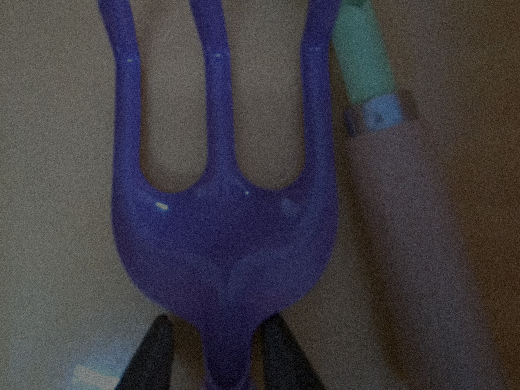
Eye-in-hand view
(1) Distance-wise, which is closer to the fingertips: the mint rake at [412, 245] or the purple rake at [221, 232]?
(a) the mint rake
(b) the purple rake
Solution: b
